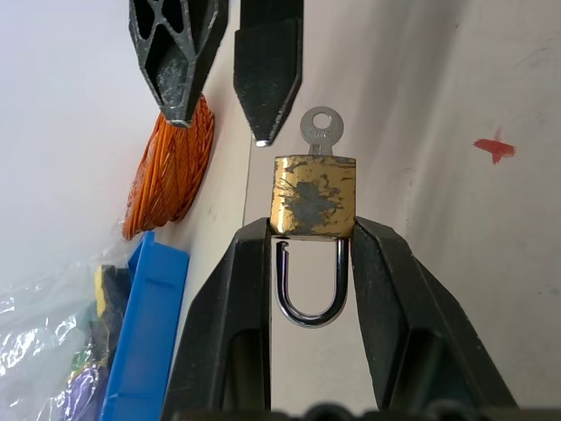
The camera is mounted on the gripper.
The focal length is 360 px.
Q: Please report the distance between the lens and the silvery key at 320,132. (in inches)
A: 4.3 in
Q: Please report the distance between the lens and the point at 79,367. (in inches)
A: 15.2 in
Q: Please report the distance between the lens and the point at 473,262. (in inches)
A: 4.3 in
